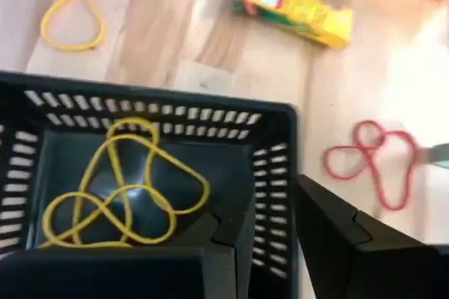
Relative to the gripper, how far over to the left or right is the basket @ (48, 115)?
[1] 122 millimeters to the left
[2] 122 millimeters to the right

1

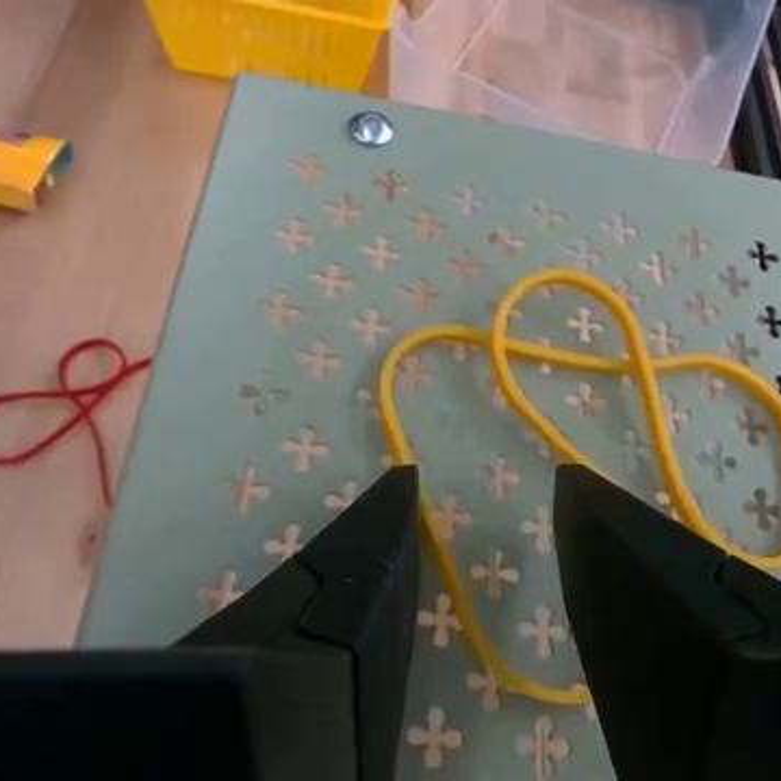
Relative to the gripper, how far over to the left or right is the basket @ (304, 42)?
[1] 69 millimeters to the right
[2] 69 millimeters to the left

2

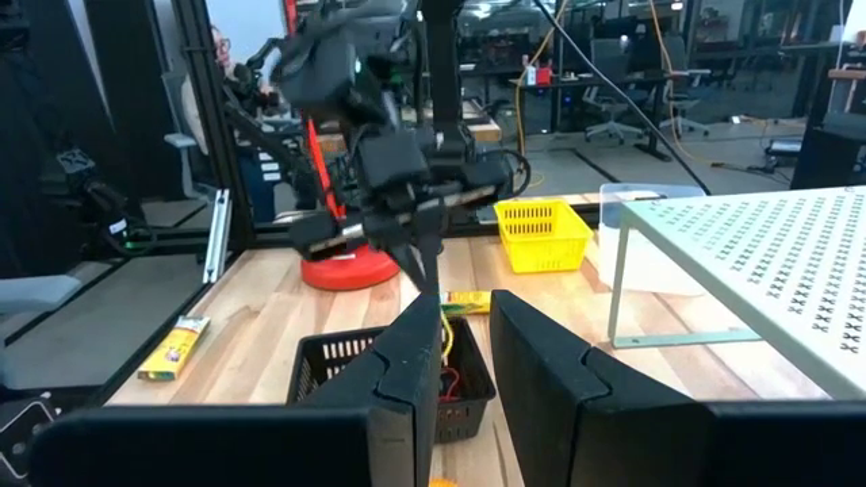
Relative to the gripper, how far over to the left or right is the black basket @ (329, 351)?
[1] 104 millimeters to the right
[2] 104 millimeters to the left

2

